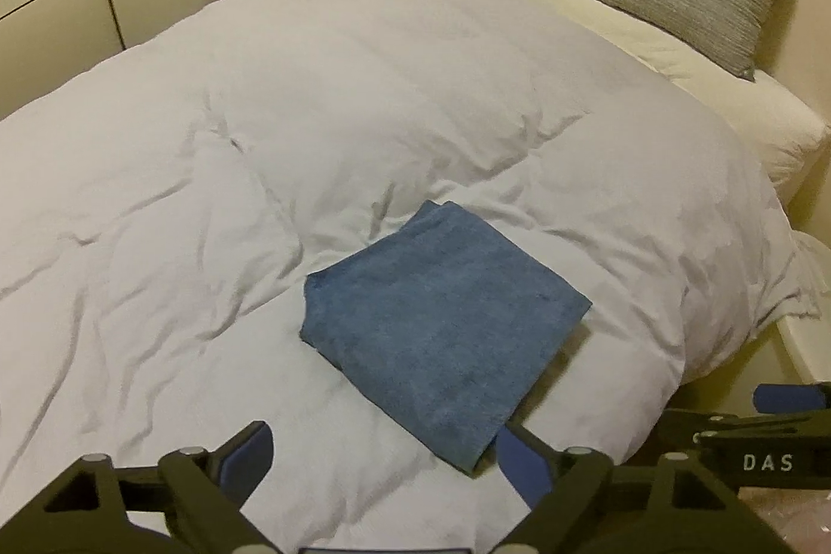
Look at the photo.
Width-wise, the blue towel at pixel (x=442, y=321) comes in at 24.9 cm.
For the blue towel at pixel (x=442, y=321) versus the white duvet at pixel (x=213, y=179), the deeper object is the white duvet.
The straight-line distance between the grey pillow at pixel (x=698, y=0) and the white duvet at pixel (x=213, y=179) is 103.3 cm.
